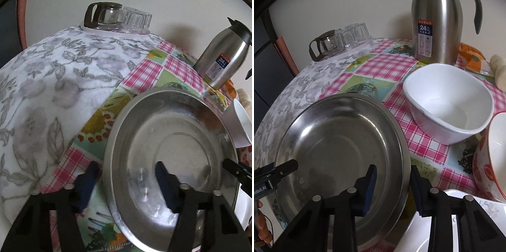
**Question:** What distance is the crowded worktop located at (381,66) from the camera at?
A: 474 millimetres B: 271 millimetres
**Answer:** B

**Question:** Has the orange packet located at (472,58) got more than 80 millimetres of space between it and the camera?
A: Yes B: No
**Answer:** A

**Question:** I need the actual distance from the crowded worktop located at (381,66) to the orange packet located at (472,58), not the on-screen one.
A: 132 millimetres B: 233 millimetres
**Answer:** B

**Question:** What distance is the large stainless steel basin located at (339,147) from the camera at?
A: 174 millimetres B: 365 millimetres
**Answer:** A

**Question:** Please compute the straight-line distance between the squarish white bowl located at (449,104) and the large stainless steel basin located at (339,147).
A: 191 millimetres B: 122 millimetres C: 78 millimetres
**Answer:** A

